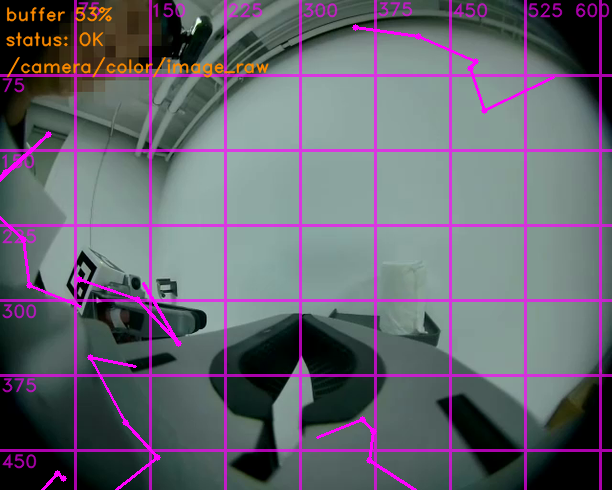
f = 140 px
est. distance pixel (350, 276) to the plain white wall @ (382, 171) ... 233 mm
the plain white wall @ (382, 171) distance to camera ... 271 mm
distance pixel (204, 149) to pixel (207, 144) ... 47 mm
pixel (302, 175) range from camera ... 363 mm
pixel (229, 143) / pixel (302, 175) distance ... 547 mm
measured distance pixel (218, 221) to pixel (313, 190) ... 411 mm
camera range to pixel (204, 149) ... 782 mm
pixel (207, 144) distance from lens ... 780 mm
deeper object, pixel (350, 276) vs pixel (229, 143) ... Pixel (229, 143)
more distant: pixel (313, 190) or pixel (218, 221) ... Pixel (218, 221)
